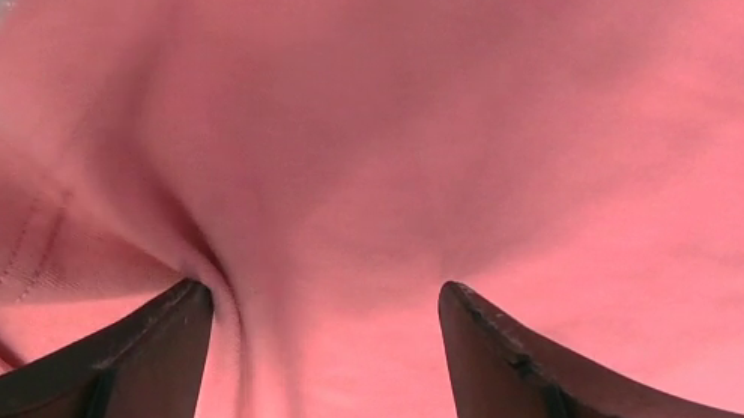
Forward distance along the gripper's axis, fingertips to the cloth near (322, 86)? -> It's 0.027 m.
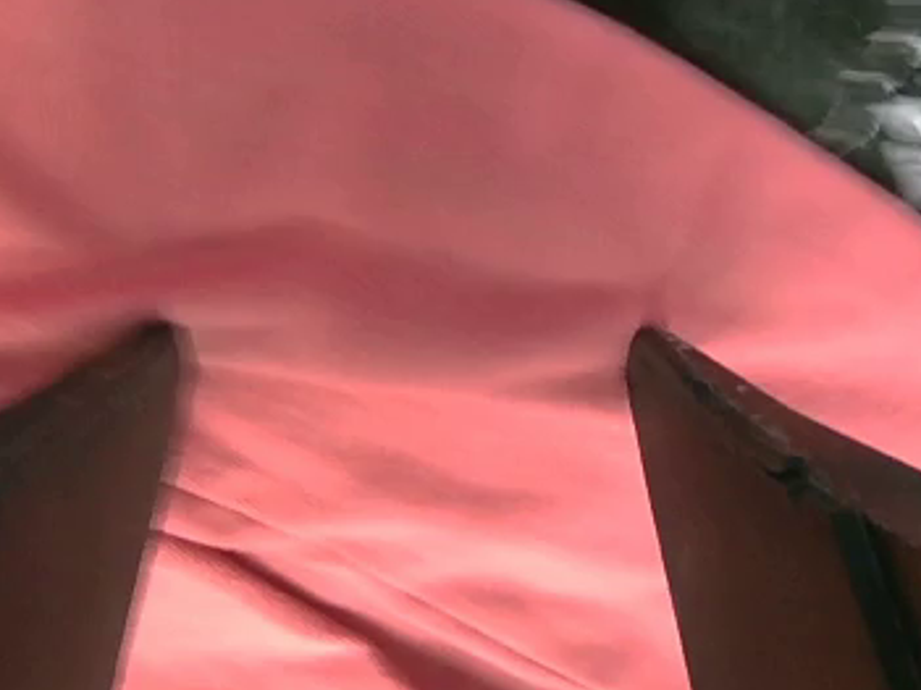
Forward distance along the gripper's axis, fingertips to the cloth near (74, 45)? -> It's 0.016 m.
